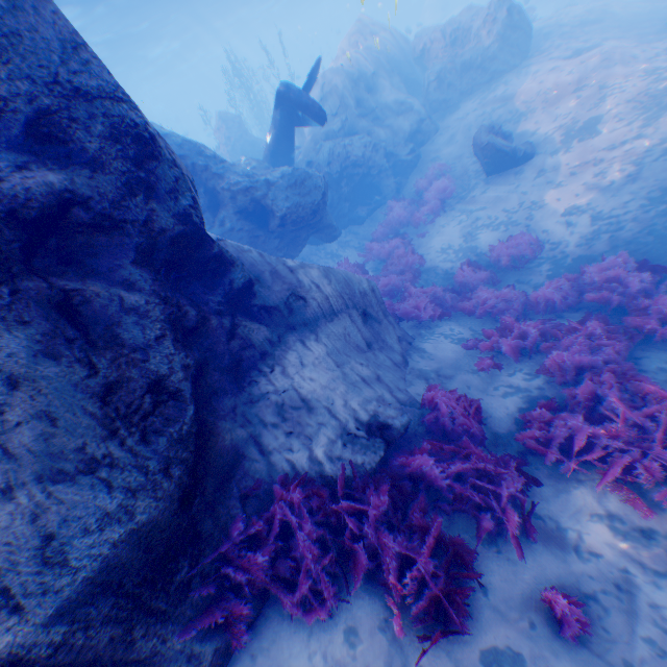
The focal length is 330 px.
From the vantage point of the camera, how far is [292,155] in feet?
47.0

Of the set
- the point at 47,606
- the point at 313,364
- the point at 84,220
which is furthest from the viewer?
the point at 313,364

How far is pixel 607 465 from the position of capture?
14.4 ft

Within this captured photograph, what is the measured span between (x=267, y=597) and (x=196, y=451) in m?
1.73

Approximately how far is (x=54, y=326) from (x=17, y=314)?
28 centimetres

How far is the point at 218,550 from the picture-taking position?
11.1ft

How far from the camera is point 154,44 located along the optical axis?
113ft

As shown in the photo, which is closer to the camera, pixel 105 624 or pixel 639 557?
pixel 105 624

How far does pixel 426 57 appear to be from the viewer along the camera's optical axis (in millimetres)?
17688

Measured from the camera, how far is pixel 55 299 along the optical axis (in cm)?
312

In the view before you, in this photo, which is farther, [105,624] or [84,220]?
[84,220]

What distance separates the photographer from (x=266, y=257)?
21.6ft

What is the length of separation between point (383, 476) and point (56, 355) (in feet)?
12.6

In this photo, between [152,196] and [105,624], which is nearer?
[105,624]

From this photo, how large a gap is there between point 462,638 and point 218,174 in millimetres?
11948

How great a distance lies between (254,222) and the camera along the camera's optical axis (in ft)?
37.7

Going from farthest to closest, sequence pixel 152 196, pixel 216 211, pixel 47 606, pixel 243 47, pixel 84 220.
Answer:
pixel 243 47
pixel 216 211
pixel 152 196
pixel 84 220
pixel 47 606

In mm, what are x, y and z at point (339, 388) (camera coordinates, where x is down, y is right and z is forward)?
(921, 96, 5613)

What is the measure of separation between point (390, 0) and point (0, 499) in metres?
69.1

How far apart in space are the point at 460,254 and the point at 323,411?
27.7 ft

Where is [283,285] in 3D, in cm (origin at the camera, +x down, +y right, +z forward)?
(-90, -92, 620)

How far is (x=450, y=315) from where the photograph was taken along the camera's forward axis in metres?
9.34

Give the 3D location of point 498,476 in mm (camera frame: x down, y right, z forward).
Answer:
(1893, 2182, 4406)
